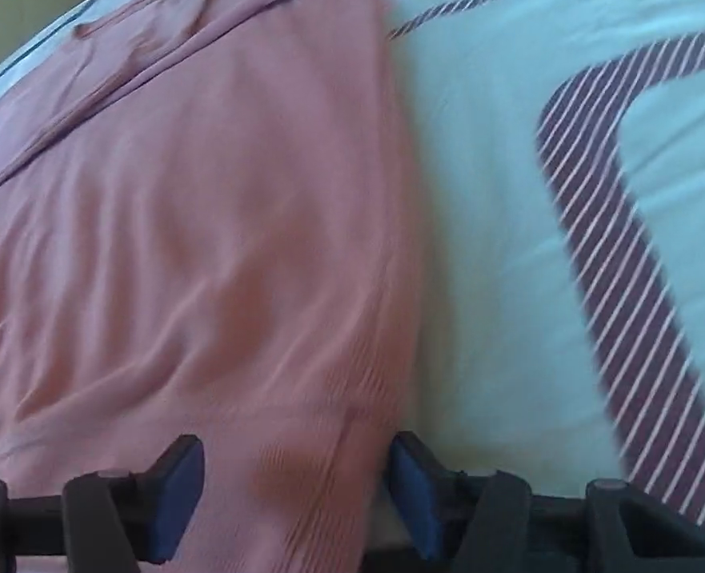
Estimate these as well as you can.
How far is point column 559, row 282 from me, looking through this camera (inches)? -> 6 inches
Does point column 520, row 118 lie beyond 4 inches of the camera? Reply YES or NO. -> YES
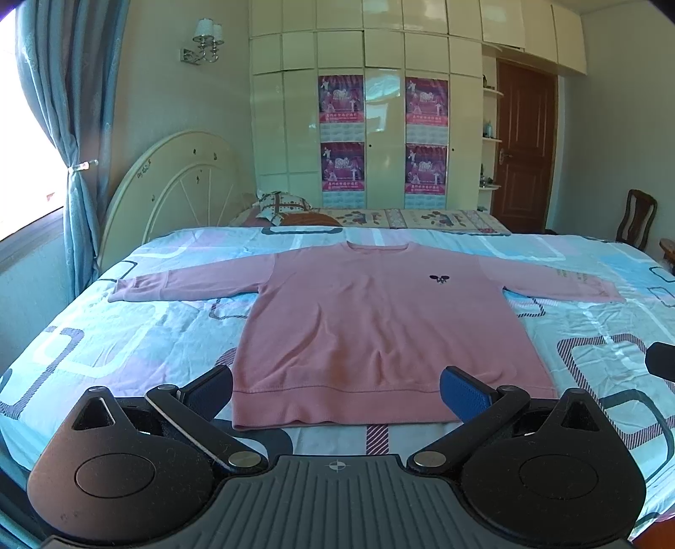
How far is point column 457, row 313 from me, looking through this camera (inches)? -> 21 inches
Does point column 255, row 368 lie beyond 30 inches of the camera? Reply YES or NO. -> NO
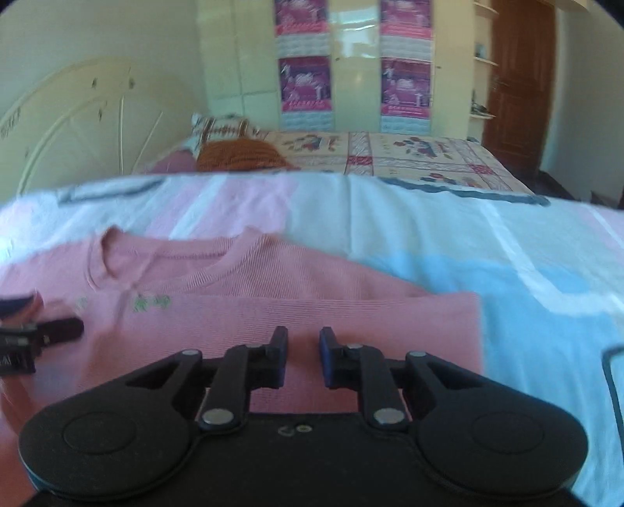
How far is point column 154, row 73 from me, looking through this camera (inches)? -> 48 inches
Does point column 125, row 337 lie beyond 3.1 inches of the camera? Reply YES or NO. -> YES
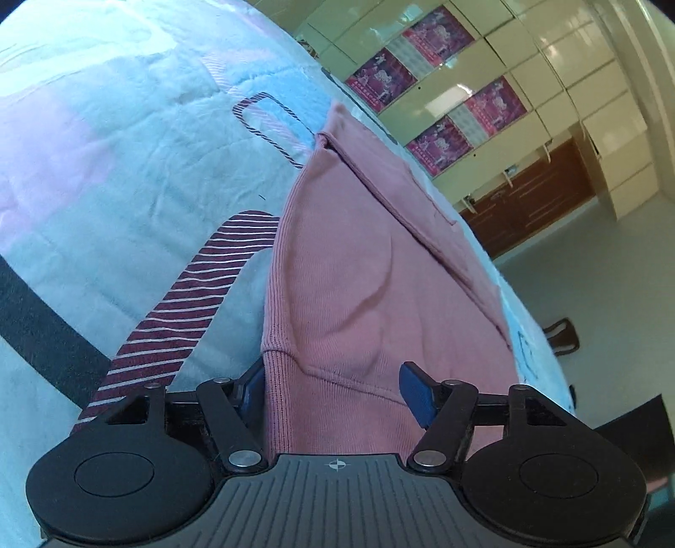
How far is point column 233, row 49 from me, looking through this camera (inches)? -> 10 inches
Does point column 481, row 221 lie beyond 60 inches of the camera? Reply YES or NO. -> YES
